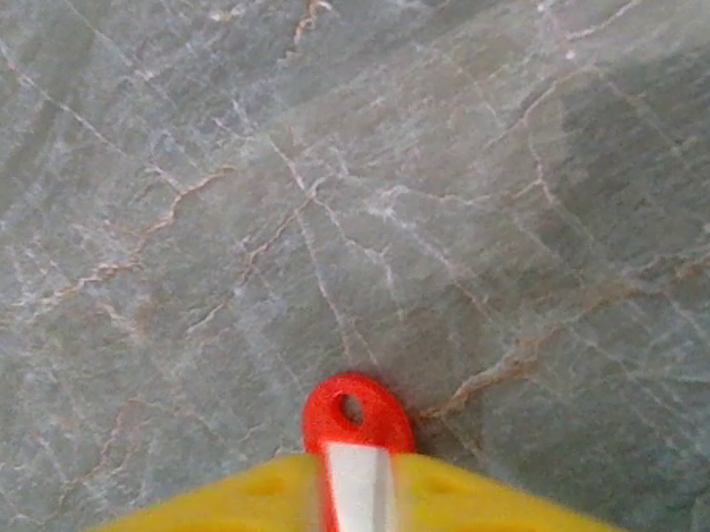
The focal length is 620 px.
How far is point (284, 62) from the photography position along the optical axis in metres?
0.10

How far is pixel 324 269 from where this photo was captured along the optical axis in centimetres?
10.5

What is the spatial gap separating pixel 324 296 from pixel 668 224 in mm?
54

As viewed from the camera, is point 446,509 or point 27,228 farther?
point 27,228

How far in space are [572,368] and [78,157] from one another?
0.10 m

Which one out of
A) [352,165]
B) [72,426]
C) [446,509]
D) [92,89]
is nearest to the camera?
[446,509]

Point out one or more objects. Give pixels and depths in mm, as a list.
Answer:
- key [354,426]: 106 mm

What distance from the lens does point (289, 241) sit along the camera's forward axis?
0.11m

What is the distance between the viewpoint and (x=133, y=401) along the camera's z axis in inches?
5.14

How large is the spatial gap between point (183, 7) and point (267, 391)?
0.07 m

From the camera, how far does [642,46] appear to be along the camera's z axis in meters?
0.08

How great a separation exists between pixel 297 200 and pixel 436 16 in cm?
3.7

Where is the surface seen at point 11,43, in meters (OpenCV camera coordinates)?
(-0.071, -0.046, 0.127)

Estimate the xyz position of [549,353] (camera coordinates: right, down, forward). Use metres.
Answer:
(0.029, 0.013, 0.092)

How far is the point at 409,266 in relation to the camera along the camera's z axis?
0.10 m

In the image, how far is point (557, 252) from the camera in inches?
3.49

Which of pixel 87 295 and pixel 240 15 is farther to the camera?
pixel 87 295

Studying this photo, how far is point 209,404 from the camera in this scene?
0.12 m
